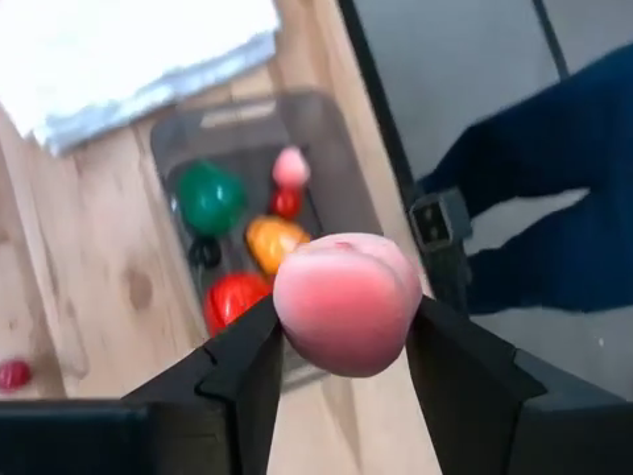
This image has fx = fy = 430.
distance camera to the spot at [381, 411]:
37.8 cm
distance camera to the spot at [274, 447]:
34.2 cm
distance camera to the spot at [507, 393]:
6.1 cm
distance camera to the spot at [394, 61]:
150.1 cm
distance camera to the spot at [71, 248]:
31.7 cm
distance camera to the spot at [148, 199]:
34.3 cm
